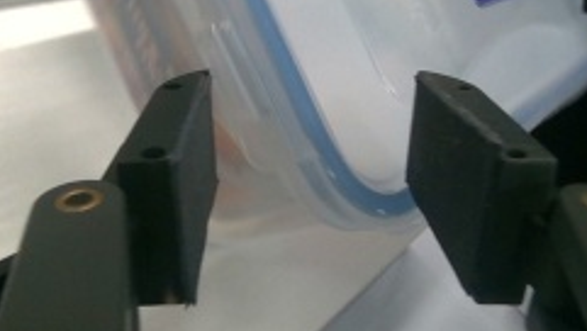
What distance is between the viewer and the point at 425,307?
0.44m

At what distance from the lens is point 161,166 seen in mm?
83

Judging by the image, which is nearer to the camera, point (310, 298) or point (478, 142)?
point (478, 142)

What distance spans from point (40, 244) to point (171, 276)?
25mm

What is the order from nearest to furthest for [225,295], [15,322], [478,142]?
[15,322] → [478,142] → [225,295]

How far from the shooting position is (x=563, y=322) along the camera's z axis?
75 mm

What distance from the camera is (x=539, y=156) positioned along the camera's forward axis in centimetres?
8.0

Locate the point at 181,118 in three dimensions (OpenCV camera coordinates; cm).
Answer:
(-2.1, -0.9, 9.8)

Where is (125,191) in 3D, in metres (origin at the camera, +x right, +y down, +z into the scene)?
(-0.027, 0.004, 0.083)

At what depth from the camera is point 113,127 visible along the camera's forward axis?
408mm

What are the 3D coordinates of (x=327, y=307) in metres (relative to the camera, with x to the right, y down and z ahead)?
(0.023, 0.099, 0.380)

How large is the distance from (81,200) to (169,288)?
0.02m

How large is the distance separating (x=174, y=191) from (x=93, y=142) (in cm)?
33.4

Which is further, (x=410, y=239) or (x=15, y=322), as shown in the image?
(x=410, y=239)

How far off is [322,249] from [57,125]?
8.71 inches

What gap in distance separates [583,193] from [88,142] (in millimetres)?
368

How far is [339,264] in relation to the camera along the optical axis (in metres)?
0.41

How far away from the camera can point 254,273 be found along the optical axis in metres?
0.37

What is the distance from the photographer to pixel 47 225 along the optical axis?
72 mm

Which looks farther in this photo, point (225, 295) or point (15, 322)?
point (225, 295)

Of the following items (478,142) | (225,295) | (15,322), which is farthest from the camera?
(225,295)

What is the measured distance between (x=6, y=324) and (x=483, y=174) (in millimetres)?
67

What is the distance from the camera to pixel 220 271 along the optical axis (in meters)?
0.36
